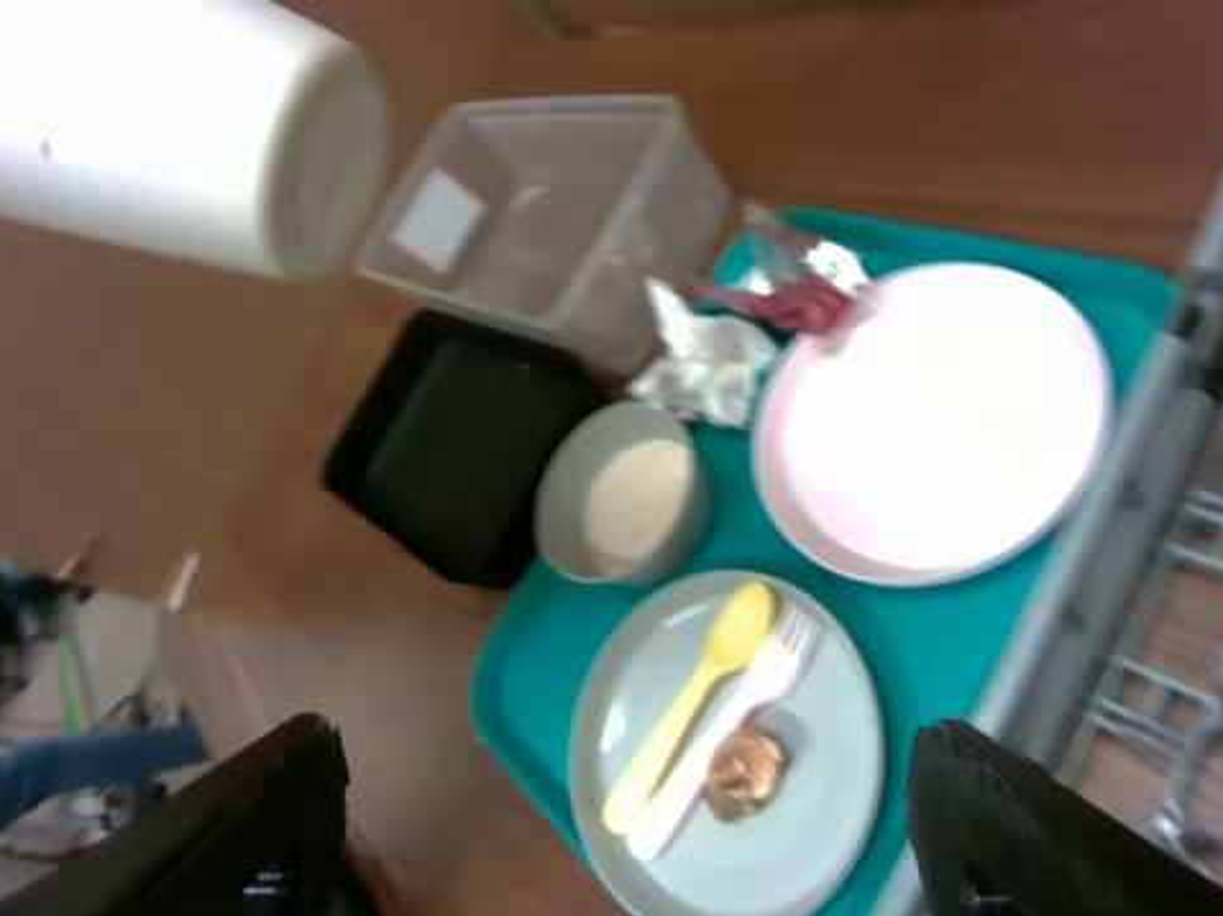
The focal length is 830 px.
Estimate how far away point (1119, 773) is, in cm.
33.2
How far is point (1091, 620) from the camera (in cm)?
31.5
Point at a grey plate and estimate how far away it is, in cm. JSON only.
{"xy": [753, 871], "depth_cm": 40.9}
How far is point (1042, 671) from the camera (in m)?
0.295
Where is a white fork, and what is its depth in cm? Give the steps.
Location: (781, 656)
Edge pixels: (643, 857), (808, 617)
Size in the image = √((808 − 643)² + (857 − 617)²) = 291 px
Actual size ≈ 15.7 cm
Distance from the camera = focal length × actual size / size in the image = 830 × 15.7 / 291 = 44.8 cm
